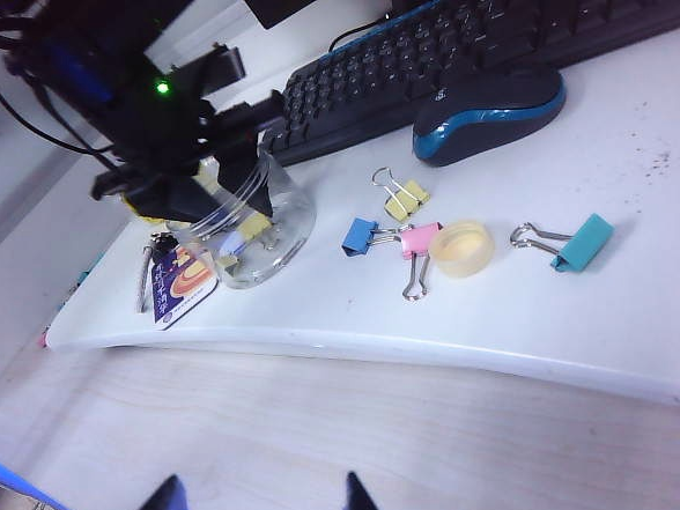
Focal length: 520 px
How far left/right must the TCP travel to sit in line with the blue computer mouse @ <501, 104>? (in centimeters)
The left-right offset of the blue computer mouse @ <501, 104> with respect to the end effector is 11.3 centimeters right.
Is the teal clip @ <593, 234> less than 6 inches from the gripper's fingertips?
nope
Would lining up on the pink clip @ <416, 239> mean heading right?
yep
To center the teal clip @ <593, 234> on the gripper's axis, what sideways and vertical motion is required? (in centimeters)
To line the gripper up with the teal clip @ <593, 234> in its own frame, it should move 12.8 centimeters right and 2.4 centimeters down.
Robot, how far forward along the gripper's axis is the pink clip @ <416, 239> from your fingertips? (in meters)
Looking down the gripper's axis, the fingertips are behind the pink clip @ <416, 239> by 0.215 meters.
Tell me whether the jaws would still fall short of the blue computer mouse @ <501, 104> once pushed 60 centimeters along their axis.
nope
